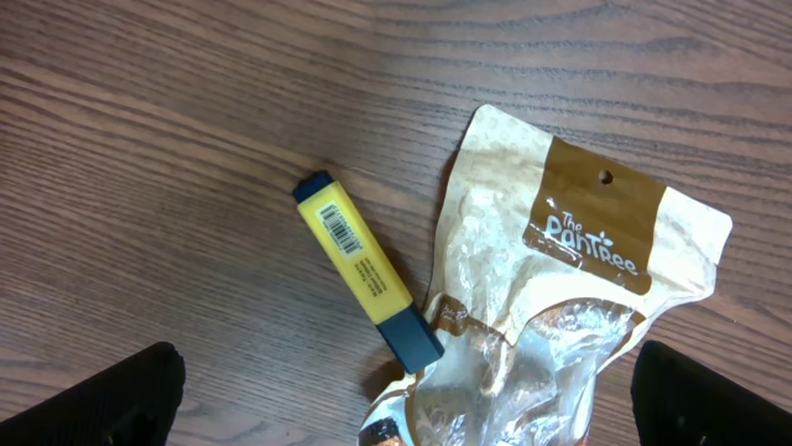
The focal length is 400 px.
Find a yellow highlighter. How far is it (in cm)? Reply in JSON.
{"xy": [326, 206], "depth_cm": 20.3}
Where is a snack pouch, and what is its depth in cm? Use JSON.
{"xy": [578, 248], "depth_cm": 19.6}
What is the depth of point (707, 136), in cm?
21.5
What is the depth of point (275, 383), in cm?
24.0
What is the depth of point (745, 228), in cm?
22.6
